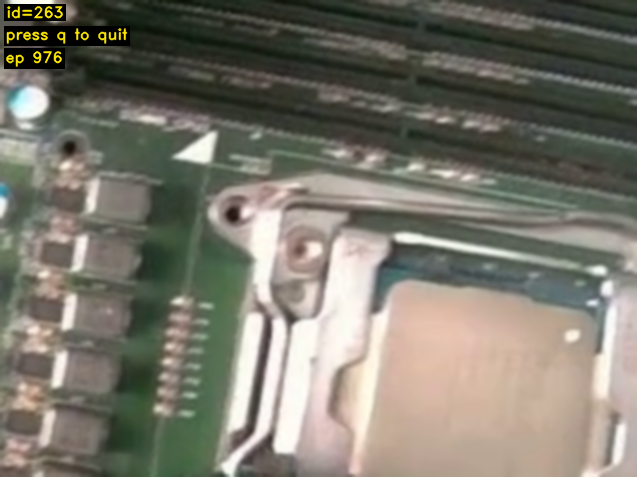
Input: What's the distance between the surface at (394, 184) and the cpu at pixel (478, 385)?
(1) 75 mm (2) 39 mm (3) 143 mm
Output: 2
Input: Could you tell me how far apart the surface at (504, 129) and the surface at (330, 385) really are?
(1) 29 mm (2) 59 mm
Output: 2
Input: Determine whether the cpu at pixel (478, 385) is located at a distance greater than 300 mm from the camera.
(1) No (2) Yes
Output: 1
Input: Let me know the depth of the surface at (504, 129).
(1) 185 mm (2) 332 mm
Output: 1
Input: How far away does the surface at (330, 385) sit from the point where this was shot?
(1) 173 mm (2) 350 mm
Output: 1
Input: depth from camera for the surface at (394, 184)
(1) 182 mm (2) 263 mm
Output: 1
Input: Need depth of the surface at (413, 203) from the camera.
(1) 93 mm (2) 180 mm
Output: 2
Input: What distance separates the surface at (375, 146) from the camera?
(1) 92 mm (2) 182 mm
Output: 2
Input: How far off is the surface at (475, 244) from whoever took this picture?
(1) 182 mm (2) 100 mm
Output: 1
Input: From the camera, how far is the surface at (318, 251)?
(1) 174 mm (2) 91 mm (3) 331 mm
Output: 1
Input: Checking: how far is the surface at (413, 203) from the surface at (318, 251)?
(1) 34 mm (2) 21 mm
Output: 2
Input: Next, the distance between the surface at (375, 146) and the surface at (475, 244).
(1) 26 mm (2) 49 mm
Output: 1
